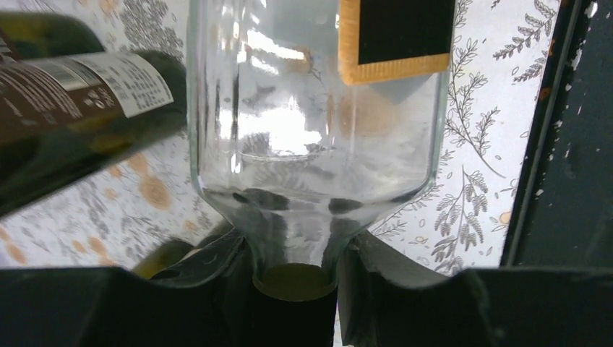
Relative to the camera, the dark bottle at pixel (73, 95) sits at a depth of 7in.
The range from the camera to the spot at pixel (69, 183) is 7in.
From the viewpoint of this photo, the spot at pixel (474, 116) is 8in away.
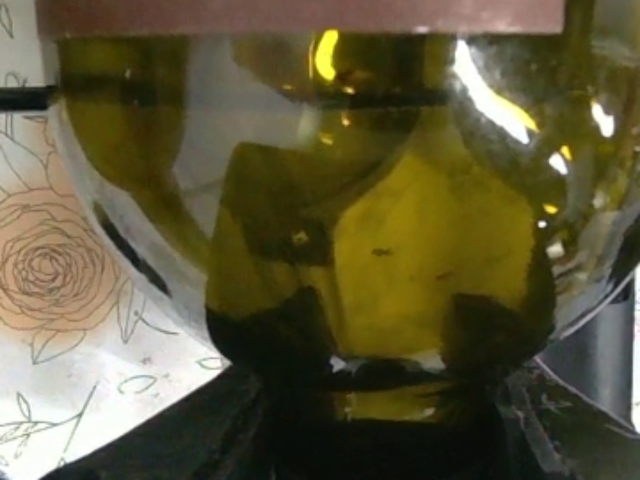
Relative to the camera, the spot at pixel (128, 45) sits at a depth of 3in.
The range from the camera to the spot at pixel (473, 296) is 3in.
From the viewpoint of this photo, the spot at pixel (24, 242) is 9in away.
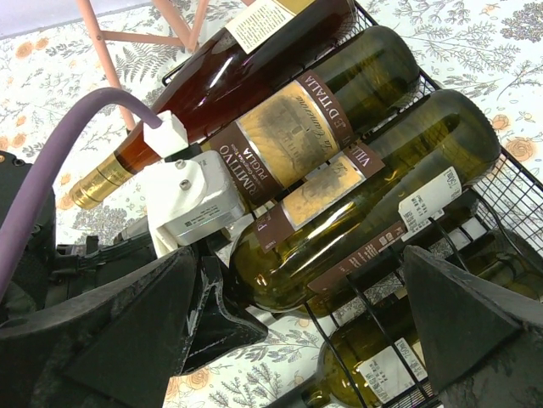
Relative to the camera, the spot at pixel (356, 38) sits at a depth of 12in.
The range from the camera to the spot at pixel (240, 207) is 8in.
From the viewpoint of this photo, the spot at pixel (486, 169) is 10in away.
